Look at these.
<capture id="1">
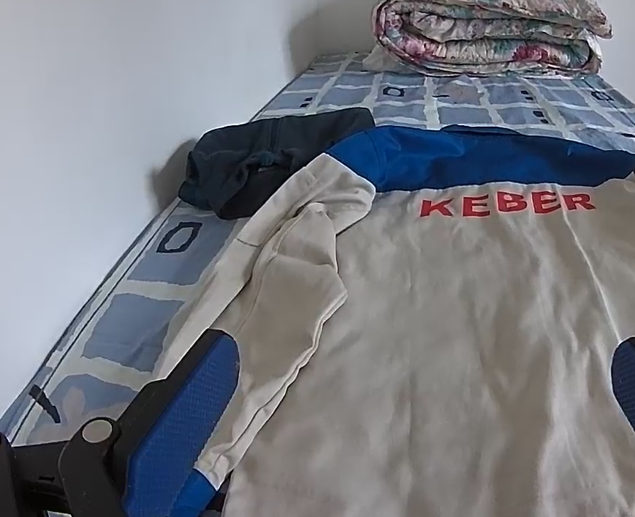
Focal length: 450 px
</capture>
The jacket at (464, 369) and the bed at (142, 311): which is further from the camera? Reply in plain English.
The bed is the farther one.
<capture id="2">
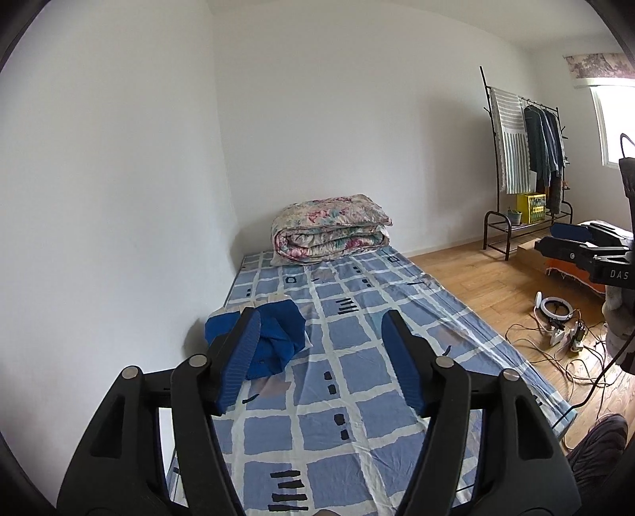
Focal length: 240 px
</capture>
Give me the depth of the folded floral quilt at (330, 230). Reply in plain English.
Somewhere near 1471 millimeters.
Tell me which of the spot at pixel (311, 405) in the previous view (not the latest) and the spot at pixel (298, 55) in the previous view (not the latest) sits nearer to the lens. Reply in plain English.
The spot at pixel (311, 405) in the previous view (not the latest) is closest.
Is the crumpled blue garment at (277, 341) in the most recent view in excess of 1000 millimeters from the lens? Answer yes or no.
no
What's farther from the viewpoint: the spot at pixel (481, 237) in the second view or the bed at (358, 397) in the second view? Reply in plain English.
The farther one is the spot at pixel (481, 237) in the second view.
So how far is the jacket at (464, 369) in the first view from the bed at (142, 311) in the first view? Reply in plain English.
It comes to 401 millimeters.
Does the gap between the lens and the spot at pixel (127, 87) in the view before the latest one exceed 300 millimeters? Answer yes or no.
yes
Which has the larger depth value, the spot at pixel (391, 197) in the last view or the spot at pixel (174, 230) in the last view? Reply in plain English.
The spot at pixel (391, 197) in the last view is further.
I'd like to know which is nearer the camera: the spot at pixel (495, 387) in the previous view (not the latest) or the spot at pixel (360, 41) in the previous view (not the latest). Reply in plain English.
Looks like the spot at pixel (495, 387) in the previous view (not the latest).
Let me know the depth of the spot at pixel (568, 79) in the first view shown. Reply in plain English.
It's about 1163 millimeters away.
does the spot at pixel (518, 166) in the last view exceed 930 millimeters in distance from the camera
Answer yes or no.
yes
